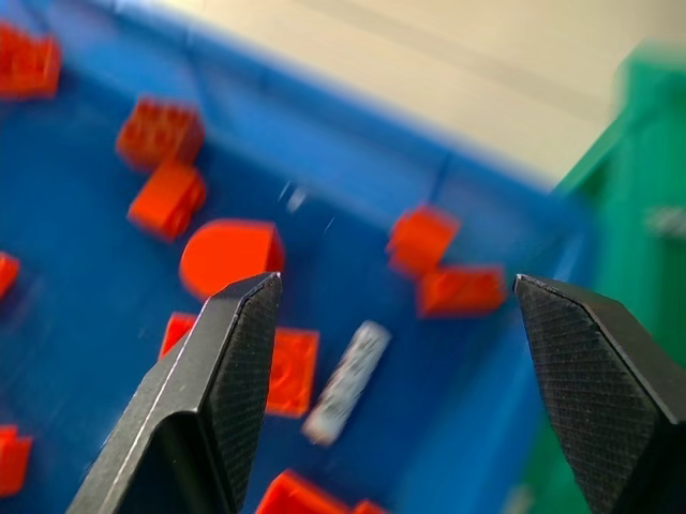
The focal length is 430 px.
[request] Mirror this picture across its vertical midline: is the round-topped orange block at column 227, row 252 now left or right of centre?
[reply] right
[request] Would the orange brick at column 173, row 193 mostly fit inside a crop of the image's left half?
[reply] yes
